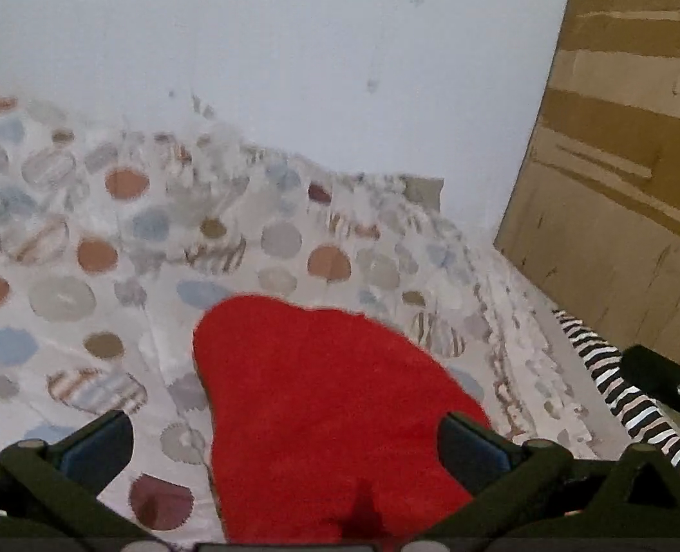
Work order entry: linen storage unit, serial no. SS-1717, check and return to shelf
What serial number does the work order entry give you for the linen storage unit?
SS-1717
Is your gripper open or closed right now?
It is open.
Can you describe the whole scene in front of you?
A red piece of soft fabric lies on a pale bedspread covered in coloured spots and striped ovals. Behind it is a whitish wall, with a brown panel on the right and some black-and-white striped material below it. Dark gripper fingers show at the bottom of the view.
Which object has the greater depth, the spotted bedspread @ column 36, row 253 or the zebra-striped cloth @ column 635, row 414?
the zebra-striped cloth
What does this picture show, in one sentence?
It shows a red cloth item lying on a spotted bedspread, seen between the fingers of a gripper, with a pale wall behind.
